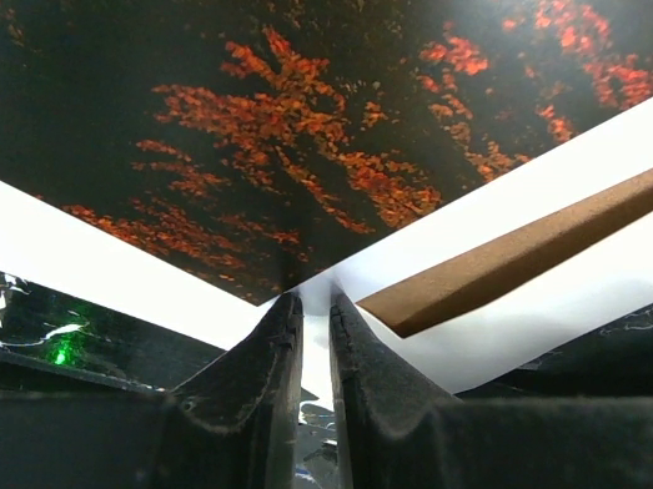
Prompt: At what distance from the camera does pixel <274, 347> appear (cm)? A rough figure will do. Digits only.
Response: 10

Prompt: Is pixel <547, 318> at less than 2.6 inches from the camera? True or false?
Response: False

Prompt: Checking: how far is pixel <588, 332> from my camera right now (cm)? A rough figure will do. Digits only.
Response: 16

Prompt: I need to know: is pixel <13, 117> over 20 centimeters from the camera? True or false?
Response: False

